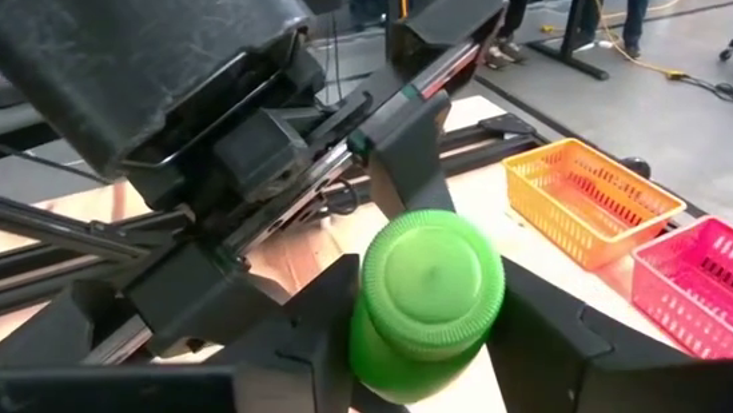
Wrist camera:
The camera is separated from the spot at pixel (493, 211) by 0.505 meters.
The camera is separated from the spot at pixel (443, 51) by 0.130 meters.
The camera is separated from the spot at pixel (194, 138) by 0.101 meters.
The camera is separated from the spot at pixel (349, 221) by 0.503 meters.
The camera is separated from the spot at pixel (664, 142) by 2.150 meters.
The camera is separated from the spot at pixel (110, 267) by 0.441 meters.
